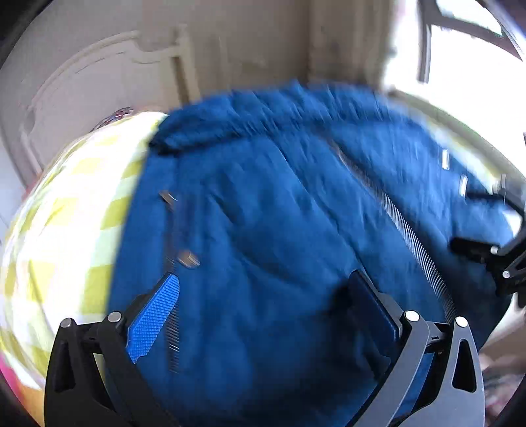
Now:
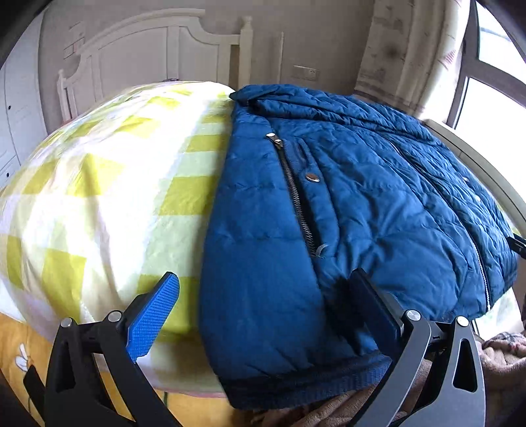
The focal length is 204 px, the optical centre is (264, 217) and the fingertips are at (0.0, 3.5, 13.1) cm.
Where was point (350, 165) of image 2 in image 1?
[242, 219]
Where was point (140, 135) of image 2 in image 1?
[62, 223]
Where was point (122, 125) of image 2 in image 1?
[50, 215]
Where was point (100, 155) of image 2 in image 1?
[38, 257]
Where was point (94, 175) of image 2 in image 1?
[36, 282]
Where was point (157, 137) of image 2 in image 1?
[77, 219]
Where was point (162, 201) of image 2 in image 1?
[83, 298]
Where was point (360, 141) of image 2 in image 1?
[277, 161]
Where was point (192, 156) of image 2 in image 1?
[106, 236]
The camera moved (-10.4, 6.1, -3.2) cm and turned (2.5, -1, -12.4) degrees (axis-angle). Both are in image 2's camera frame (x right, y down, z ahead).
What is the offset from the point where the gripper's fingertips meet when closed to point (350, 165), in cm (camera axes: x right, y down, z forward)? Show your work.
In image 1: (242, 219)
Lens distortion: too large to triangulate
Depth by eye ≈ 19.5 cm
Right of the camera ≈ 9.0 cm
Down from the camera ≈ -5.5 cm
From the fingertips = (right, down, depth) - fingertips = (9.0, -5.5, 19.5) - (0.0, 3.5, 13.1) = (9.0, -9.0, 6.4) cm
If I closed now, would that point be between the fingertips? no
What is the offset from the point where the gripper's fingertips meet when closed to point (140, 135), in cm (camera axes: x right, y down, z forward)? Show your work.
In image 1: (62, 223)
Lens distortion: too large to triangulate
Depth by eye ≈ 20.8 cm
Right of the camera ≈ -15.8 cm
Down from the camera ≈ -10.5 cm
From the fingertips = (right, down, depth) - fingertips = (-15.8, -10.5, 20.8) - (0.0, 3.5, 13.1) = (-15.8, -14.0, 7.7) cm
If I closed now, would that point be between the fingertips? no
